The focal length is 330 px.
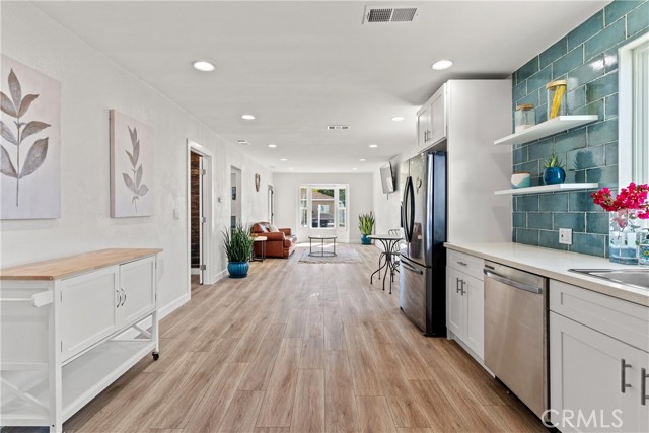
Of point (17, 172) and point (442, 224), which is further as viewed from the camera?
point (442, 224)

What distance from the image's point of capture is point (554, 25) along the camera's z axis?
223cm

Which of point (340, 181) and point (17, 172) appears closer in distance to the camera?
point (17, 172)

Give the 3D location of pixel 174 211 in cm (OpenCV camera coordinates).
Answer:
(-176, -6, 386)

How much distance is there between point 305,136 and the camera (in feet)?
18.1

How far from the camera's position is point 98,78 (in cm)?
256

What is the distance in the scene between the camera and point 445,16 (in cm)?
211

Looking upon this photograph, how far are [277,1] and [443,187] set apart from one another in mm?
2006

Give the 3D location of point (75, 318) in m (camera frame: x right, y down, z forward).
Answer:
(-1.30, 0.53, 1.70)

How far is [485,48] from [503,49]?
157 millimetres

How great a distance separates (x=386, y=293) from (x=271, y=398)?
283 cm

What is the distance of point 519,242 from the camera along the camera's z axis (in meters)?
2.89

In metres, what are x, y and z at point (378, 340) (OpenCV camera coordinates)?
(0.49, 1.11, 2.94)

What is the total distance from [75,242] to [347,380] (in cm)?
212

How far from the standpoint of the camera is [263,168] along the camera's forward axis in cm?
956

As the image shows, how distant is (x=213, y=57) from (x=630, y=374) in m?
3.11

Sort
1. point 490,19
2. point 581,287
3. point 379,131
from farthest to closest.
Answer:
point 379,131 > point 490,19 > point 581,287

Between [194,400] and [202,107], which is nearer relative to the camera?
[194,400]

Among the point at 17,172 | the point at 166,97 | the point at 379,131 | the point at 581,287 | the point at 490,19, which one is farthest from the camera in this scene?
the point at 379,131

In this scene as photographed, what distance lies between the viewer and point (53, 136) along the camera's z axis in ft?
6.73

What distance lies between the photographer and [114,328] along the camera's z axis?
79.6 inches

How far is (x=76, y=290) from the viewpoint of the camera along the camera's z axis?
1.71 meters

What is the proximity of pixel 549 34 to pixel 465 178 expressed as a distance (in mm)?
1191
